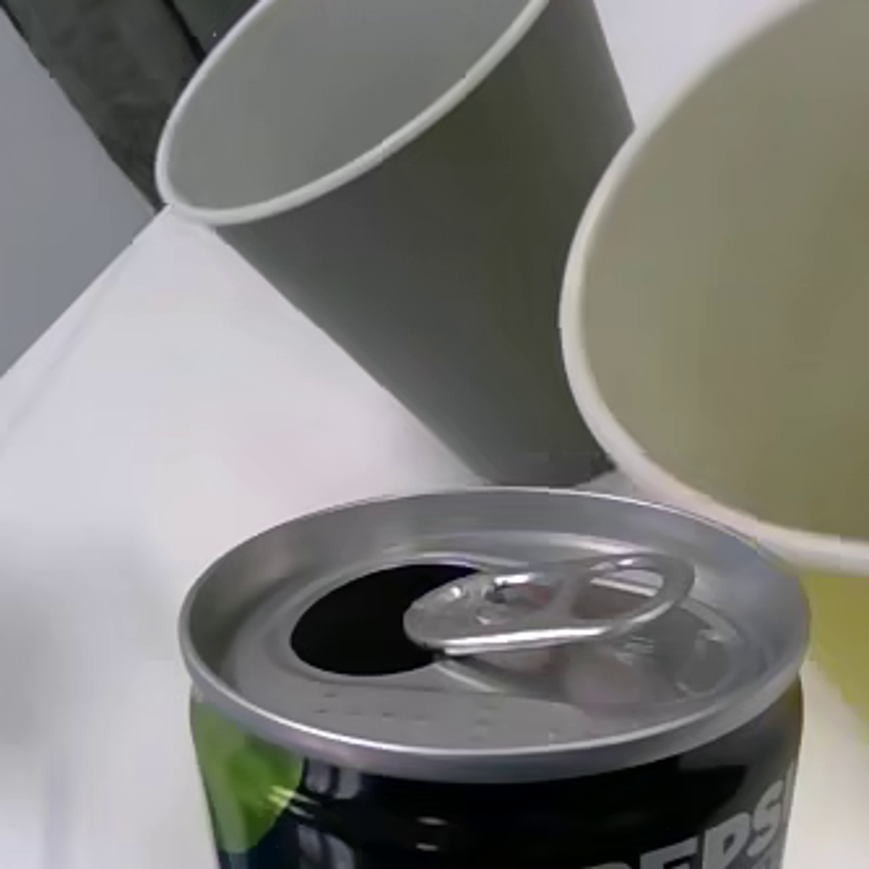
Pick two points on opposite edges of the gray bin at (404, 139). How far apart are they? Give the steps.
Physical span ≈ 16.2 cm
Edges: (337, 341), (602, 37)
Apparent span = √((602 - 337)² + (341 - 37)²) = 403 px
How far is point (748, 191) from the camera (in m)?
0.306
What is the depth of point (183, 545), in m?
0.684
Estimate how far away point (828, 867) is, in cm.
38.5
